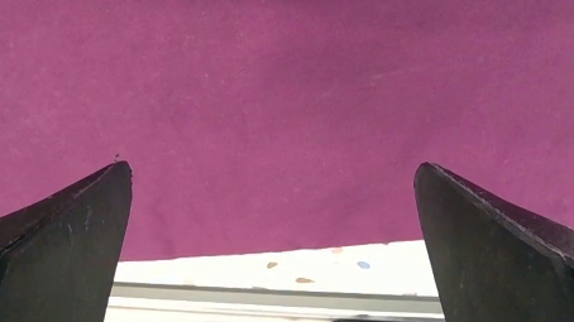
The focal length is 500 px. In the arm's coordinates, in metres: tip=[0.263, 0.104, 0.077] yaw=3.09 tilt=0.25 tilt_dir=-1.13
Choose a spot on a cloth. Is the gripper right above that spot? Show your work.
Cloth: at (280, 4)
Where the gripper would land: (293, 55)
Error right in the image ≈ -0.005 m
Error up in the image ≈ 0.023 m
Image right, in the arm's axes = (cos(yaw), sin(yaw)) = (cos(3.09), sin(3.09)) = (-0.999, 0.052)
Image up, in the arm's axes = (-sin(yaw), cos(yaw)) = (-0.052, -0.999)
Move = error right × image right + error up × image up = -0.005 × (-0.999, 0.052) + 0.023 × (-0.052, -0.999) = (0.004, -0.023) m
Goal = tip + move = (0.263, 0.104) + (0.004, -0.023) = (0.267, 0.081) m
Length of the move = √(0.004² + (-0.023)²) = 0.023 m
Lined up (within 0.02 m)? 0.023 ≥ 0.02, so no
